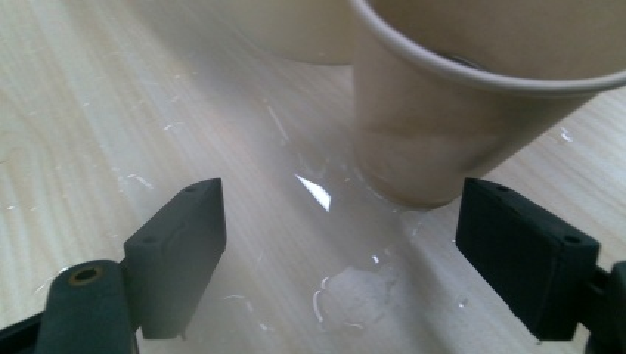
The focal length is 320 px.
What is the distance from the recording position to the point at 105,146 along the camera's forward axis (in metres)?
0.153

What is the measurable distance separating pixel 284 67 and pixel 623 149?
0.165 metres

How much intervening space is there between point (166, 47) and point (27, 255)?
124mm

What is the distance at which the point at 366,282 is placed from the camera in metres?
0.118

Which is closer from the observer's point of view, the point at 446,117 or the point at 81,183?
the point at 446,117

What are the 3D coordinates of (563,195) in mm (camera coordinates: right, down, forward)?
(106, 8, 134)

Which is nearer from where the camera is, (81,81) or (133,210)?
(133,210)

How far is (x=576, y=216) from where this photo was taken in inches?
5.10

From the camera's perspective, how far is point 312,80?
0.168 m

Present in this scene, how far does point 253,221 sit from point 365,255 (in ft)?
0.154

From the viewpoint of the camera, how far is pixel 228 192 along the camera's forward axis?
0.455ft

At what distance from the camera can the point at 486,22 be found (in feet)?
0.387

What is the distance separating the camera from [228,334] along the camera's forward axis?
112 millimetres

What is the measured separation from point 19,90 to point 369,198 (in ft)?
0.636

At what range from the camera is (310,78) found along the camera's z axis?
0.169 m

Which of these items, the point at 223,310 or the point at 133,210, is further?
the point at 133,210

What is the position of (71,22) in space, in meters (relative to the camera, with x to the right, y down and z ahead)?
(-0.149, -0.095, 0.197)
